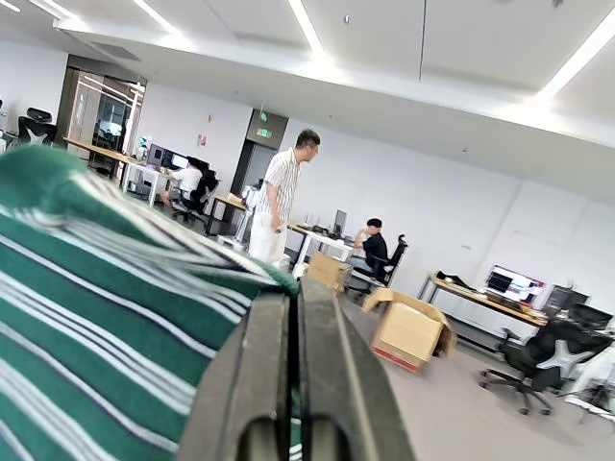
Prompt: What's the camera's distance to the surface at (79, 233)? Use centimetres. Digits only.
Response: 11.7

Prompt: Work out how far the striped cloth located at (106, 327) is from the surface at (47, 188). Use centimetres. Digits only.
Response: 6.6

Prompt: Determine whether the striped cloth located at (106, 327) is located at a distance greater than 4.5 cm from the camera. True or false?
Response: true

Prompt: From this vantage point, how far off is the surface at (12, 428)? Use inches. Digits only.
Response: 3.9

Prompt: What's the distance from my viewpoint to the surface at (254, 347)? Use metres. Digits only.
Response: 0.065

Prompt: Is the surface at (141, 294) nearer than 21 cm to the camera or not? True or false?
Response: true

